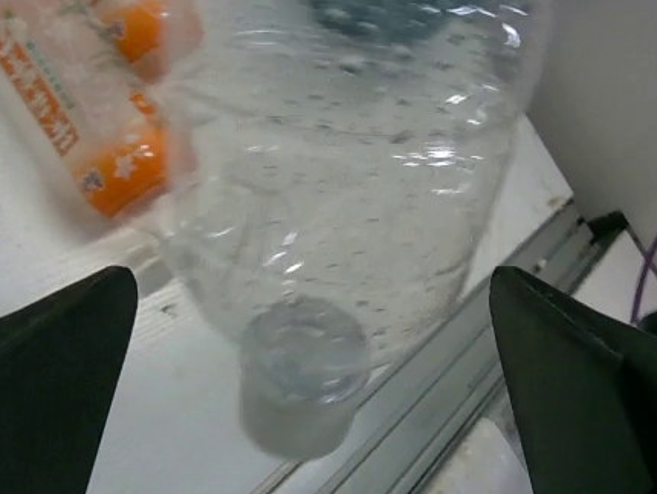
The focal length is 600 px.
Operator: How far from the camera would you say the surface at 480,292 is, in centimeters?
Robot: It's roughly 54.5 centimeters from the lens.
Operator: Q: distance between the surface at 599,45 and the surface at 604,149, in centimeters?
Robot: Around 13.0 centimeters, point to point.
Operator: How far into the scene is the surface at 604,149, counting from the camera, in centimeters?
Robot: 75.1 centimeters from the camera.
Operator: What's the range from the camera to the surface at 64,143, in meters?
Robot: 0.312 meters.
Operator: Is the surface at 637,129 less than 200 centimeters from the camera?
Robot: yes
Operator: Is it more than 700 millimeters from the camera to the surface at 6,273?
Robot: no
